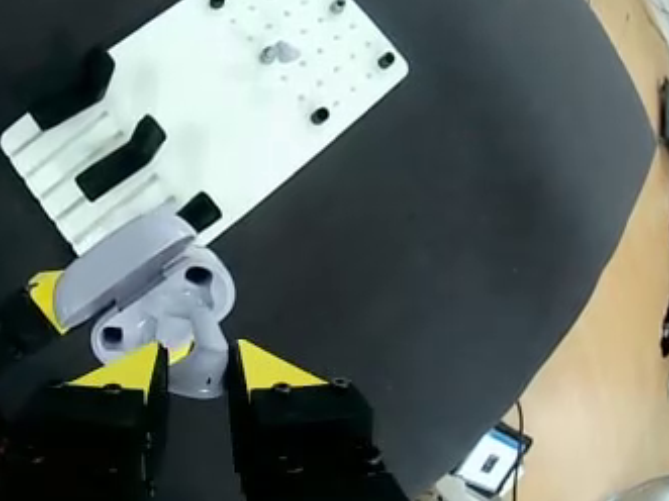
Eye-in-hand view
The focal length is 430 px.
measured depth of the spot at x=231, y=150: 0.289 metres
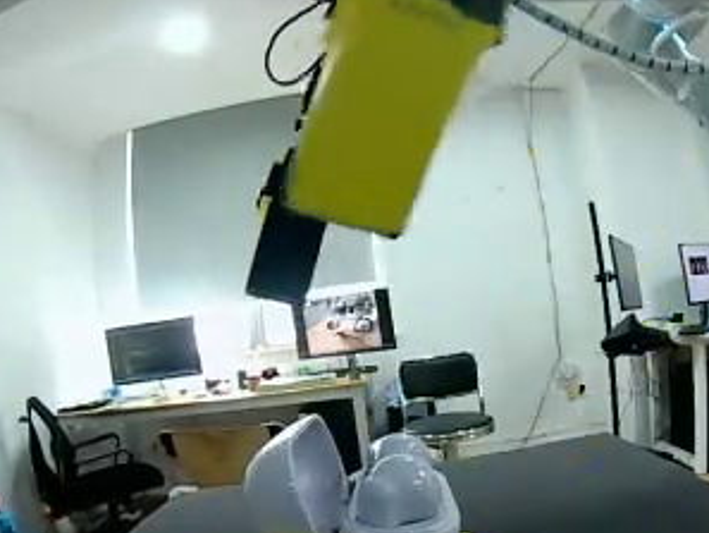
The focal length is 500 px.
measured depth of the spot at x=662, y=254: 2.671 metres
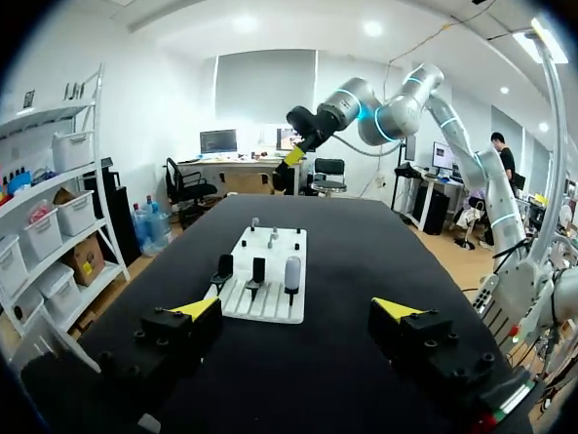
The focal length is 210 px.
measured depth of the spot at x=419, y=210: 2.364 metres
